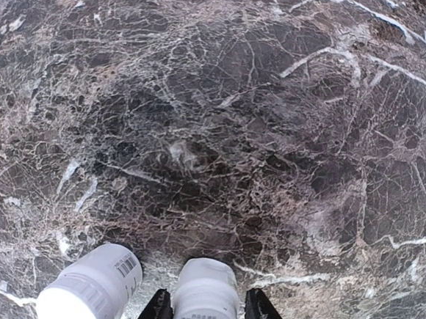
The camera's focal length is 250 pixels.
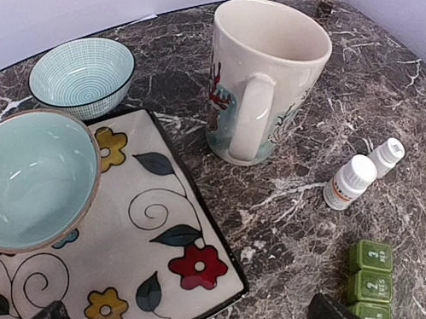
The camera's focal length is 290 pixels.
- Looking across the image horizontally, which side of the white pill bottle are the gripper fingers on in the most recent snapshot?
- Left.
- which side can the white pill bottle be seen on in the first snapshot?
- Left.
